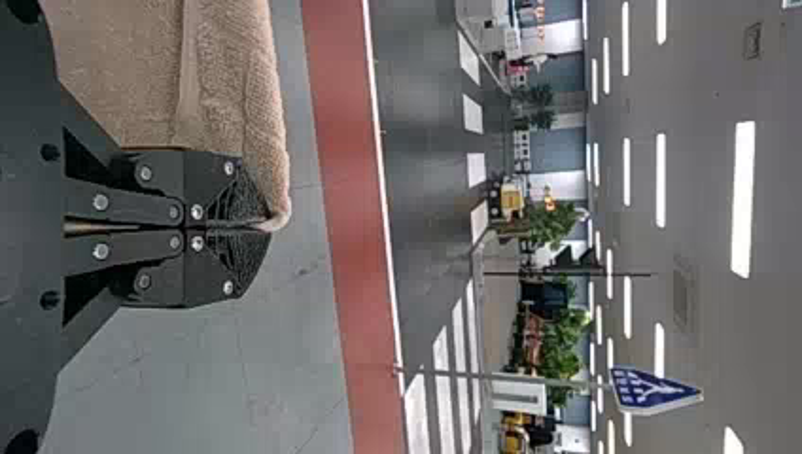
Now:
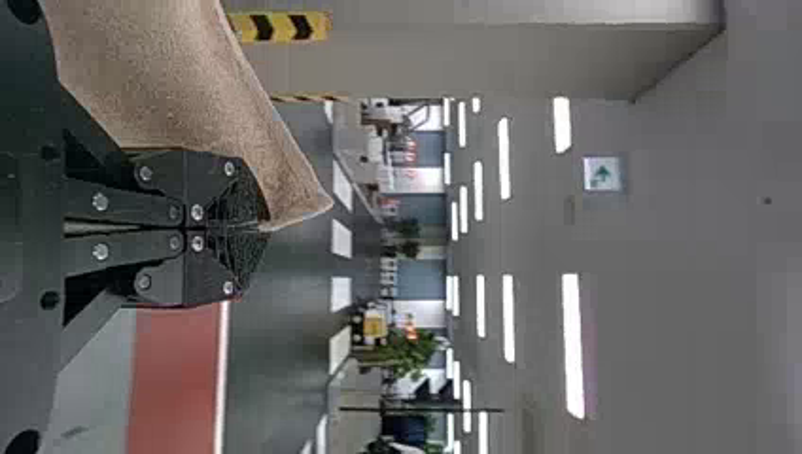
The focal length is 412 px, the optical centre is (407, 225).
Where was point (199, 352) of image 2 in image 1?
[368, 221]
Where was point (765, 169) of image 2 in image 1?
out of view
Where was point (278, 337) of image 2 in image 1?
[426, 210]
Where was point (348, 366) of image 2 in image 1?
[488, 237]
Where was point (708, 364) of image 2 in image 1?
out of view
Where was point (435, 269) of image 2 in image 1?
[573, 138]
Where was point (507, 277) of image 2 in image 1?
[661, 136]
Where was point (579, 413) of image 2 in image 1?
[745, 272]
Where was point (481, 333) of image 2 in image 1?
[626, 201]
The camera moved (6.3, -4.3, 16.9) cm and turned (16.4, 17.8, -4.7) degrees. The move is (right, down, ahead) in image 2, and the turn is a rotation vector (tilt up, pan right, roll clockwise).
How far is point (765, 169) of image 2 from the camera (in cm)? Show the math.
In image 1: out of view, so can't triangulate
Estimated depth ≈ 169.3 cm
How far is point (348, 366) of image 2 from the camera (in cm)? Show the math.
In image 1: (488, 237)
Lens distortion: small
With the camera's turn undone = (488, 237) rotated by (-16.4, -17.8, 4.7) degrees = (352, 361)
Disparity in y = 361 − 366 = -5 px, too small to triangulate
Estimated depth ≈ 748.9 cm
